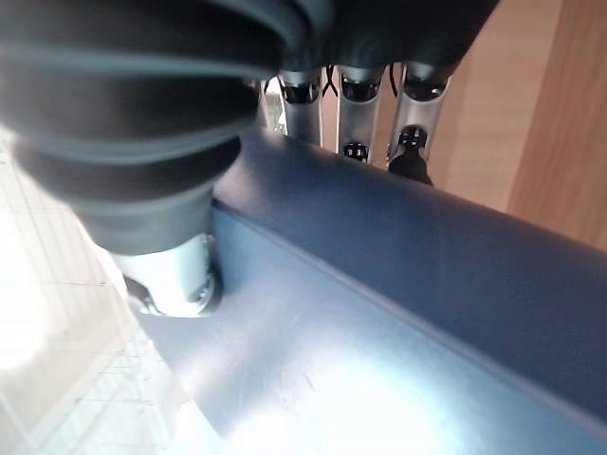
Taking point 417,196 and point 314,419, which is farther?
point 314,419

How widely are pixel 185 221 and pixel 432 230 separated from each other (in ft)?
0.217

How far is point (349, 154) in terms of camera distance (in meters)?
0.157

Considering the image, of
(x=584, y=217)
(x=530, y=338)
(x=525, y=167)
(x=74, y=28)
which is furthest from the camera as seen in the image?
(x=525, y=167)

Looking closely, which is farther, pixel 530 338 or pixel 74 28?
pixel 530 338

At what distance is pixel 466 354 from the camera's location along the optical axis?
0.199 feet

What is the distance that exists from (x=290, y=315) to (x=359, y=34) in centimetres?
7.8

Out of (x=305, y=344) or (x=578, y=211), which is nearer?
(x=305, y=344)

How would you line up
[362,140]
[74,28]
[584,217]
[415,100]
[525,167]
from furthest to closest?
[525,167], [584,217], [362,140], [415,100], [74,28]

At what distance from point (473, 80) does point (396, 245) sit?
1.727ft

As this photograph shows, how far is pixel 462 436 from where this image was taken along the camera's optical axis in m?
0.069

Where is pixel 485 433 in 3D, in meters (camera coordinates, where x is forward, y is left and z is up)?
(0.065, -0.042, -0.042)

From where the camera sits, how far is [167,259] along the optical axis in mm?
84

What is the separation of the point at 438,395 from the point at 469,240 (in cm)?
4.0

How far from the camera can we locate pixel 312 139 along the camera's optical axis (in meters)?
0.153

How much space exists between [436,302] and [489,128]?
0.555 m

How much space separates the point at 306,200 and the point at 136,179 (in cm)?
4.9

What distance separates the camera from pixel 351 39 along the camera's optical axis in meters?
0.076

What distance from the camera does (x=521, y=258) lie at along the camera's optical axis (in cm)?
7.6

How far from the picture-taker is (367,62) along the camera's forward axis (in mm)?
83

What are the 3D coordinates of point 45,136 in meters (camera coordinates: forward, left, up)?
(0.051, 0.041, 0.018)

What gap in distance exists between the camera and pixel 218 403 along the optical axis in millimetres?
174

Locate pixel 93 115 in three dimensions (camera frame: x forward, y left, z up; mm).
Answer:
(49, 32, 21)
